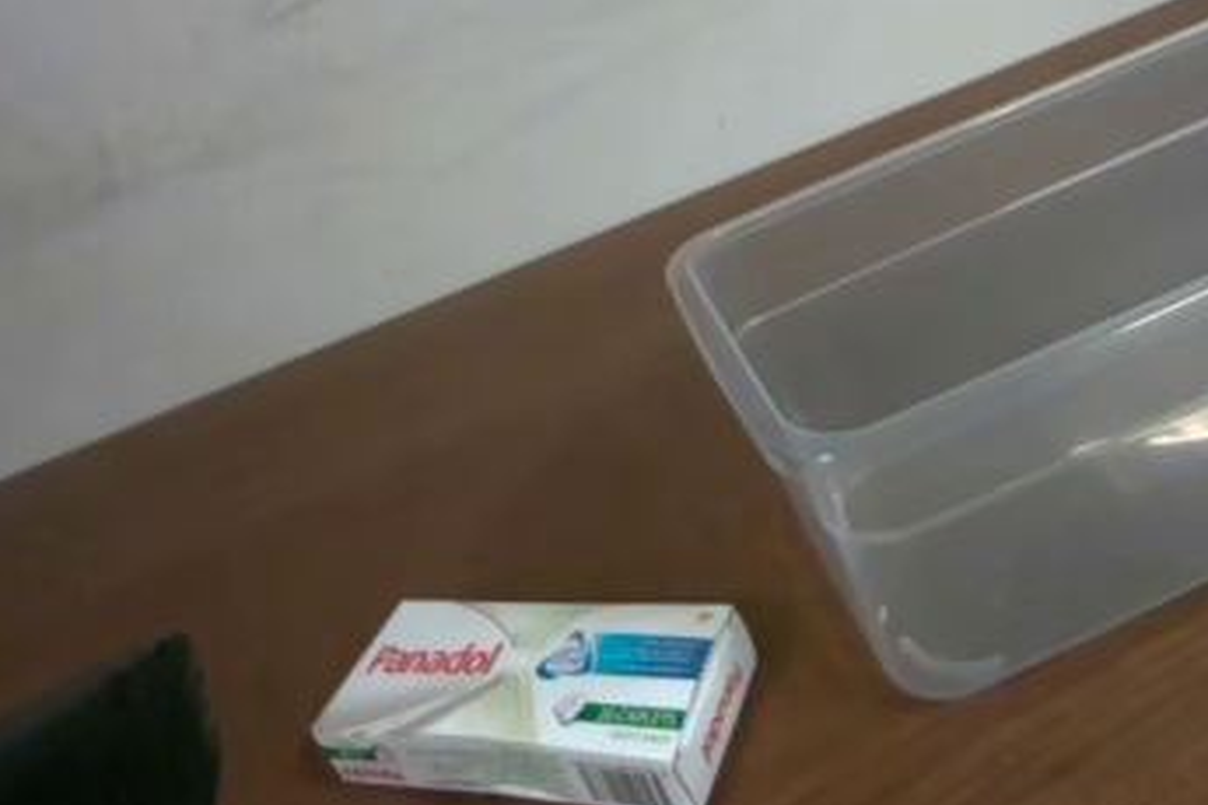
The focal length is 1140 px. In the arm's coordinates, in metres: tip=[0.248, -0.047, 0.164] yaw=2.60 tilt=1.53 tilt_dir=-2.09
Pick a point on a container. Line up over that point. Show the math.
Container: pixel (1101, 337)
Where the gripper would land: below the picture
Error right in the picture ≈ 0.054 m
Error up in the picture ≈ 0.151 m
Picture right, in the arm's axes = (cos(yaw), sin(yaw)) = (cos(2.60), sin(2.60)) = (-0.857, 0.516)
Picture up, in the arm's axes = (-sin(yaw), cos(yaw)) = (-0.516, -0.857)
Move = error right × picture right + error up × picture up = 0.054 × (-0.857, 0.516) + 0.151 × (-0.516, -0.857) = (-0.124, -0.102) m
Target = tip + move = (0.248, -0.047) + (-0.124, -0.102) = (0.124, -0.149) m
Length of the move = √((-0.124)² + (-0.102)²) = 0.161 m
Already lined up (within 0.02 m)? 0.161 ≥ 0.02, so no
